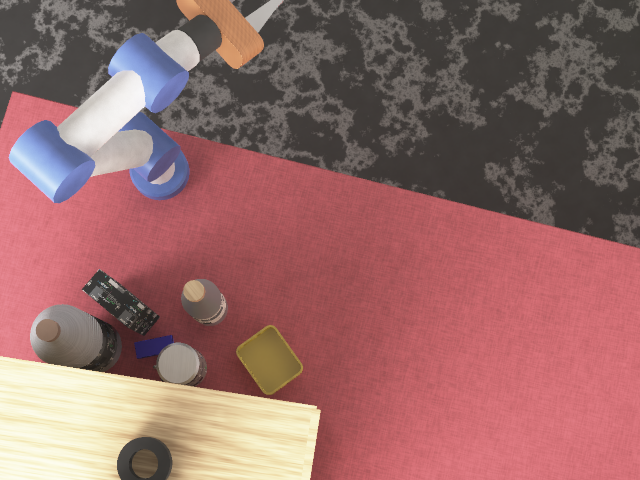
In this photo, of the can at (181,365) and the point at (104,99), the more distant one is the can at (181,365).
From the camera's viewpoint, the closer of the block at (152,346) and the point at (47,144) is the point at (47,144).
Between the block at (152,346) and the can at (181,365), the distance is 0.13 meters.
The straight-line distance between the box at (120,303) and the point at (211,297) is 0.14 meters.
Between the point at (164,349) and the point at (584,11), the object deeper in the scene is the point at (584,11).
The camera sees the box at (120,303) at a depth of 1.56 meters.
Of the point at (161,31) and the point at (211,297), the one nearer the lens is the point at (211,297).
